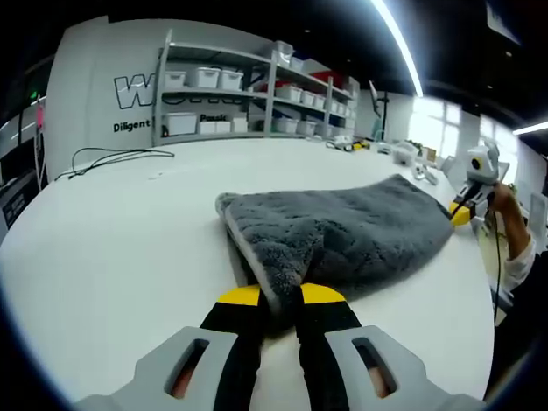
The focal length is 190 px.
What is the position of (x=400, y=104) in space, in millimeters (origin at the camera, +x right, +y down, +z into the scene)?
(4007, -3215, 4255)

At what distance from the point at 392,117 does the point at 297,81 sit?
12.242 feet

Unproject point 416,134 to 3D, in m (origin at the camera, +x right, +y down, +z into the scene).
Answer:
(4.320, -2.165, 4.132)

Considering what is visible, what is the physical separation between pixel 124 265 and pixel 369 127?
628.2cm

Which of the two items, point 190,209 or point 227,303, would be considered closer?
point 227,303

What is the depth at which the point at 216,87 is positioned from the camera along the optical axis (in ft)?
6.065

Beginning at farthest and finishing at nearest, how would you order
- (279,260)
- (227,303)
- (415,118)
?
1. (415,118)
2. (279,260)
3. (227,303)

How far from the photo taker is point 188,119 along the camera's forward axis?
1951 mm

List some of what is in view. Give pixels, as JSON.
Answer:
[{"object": "towel", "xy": [341, 230]}, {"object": "table", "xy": [118, 230]}]

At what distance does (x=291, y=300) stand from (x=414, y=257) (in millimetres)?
143

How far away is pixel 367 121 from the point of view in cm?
494.2

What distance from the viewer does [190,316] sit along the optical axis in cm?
9.9

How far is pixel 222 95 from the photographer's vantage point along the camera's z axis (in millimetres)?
2244

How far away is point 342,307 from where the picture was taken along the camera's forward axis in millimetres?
75

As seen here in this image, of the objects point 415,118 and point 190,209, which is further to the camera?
point 415,118

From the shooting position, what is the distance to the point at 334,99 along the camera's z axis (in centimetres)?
407.2

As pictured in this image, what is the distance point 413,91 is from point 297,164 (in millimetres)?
6036

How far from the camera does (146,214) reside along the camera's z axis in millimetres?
209
